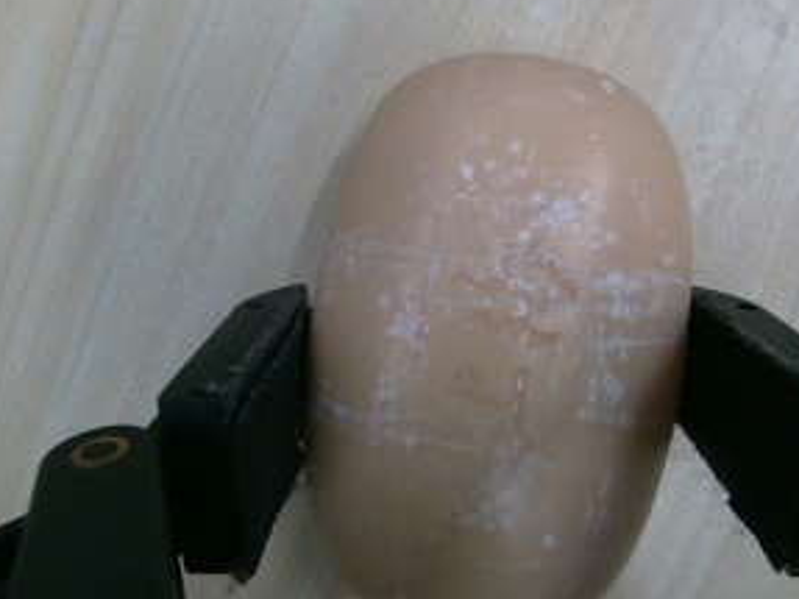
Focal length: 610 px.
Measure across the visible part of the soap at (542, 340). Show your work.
Physical size ≈ 5.0 cm
Edge pixels: (312, 333), (682, 345)
Size in pixels = √((682 - 312)² + (345 - 333)²) = 370 px
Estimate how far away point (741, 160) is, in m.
0.112
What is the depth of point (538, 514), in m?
0.074
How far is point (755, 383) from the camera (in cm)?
7.6
